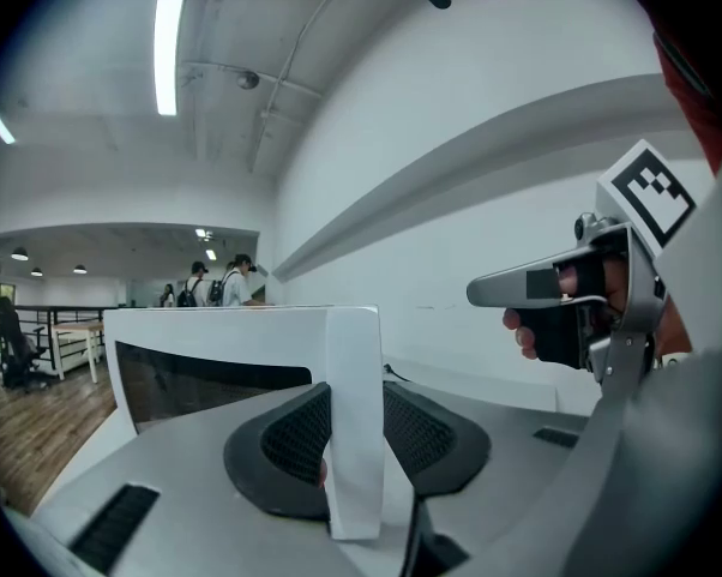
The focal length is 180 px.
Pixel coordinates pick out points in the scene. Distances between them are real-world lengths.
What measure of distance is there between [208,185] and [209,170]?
0.815ft

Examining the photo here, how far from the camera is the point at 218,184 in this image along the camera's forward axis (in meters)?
1.986

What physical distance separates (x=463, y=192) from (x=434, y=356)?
0.615 m

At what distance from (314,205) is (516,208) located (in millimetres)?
1138

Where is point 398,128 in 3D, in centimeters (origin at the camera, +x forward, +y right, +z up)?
(58.5, 15.4, 63.7)

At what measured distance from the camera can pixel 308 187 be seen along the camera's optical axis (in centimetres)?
131.0

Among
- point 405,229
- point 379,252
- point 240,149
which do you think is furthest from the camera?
point 240,149

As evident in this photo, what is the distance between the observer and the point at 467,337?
1.808 feet

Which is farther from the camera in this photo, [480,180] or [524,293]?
[480,180]

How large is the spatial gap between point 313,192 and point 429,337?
47.78 inches

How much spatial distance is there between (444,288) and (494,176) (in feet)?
1.383

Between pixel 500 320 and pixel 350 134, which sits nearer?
pixel 500 320

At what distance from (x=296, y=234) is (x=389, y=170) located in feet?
3.510

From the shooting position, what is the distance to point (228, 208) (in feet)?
6.862

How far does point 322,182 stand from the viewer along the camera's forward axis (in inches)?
43.88

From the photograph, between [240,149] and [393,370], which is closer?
[393,370]

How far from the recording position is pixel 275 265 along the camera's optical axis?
83.43 inches

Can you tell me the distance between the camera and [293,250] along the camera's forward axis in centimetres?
153.1

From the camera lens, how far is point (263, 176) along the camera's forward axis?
2384 mm

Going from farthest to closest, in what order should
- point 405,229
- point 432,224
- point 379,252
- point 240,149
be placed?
point 240,149, point 379,252, point 405,229, point 432,224

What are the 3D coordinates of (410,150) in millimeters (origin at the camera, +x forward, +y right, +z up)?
(545, 178, 488)

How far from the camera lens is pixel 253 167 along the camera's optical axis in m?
2.162

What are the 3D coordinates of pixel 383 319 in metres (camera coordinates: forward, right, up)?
(0.872, 0.109, -0.152)
